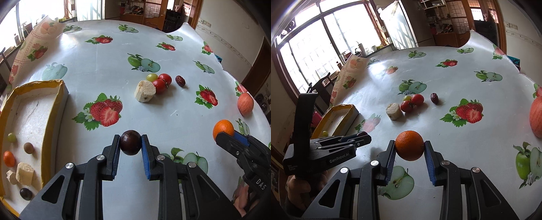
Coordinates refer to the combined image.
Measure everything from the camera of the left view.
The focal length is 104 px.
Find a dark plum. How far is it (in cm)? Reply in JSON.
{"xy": [130, 143], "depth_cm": 10.6}
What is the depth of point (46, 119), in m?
0.158
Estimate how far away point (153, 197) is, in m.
0.103
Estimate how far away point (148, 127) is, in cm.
17.0
